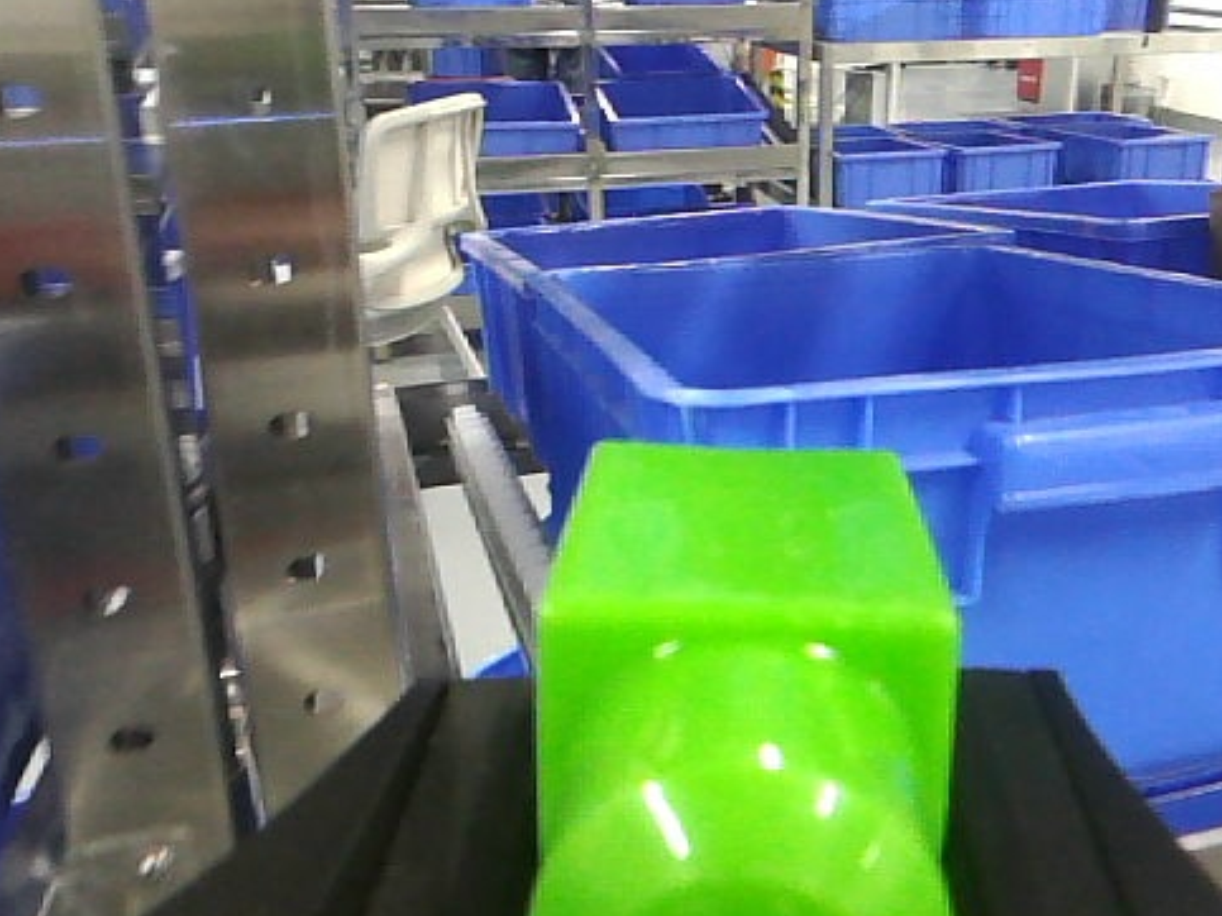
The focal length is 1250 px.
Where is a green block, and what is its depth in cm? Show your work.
Pixel: (745, 611)
Edges: (535, 750), (953, 757)
Size in the image = sqrt((953 - 535)^2 + (757 - 750)^2) = 418 px
True size ≈ 3.0 cm
Distance = focal length * true size / size in the image = 1250 * 3.0 / 418 = 9.0 cm
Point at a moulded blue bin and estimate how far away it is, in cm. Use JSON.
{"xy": [1124, 431], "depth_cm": 40.1}
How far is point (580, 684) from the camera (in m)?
0.087
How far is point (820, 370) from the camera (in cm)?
82.4
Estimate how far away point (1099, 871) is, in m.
0.084
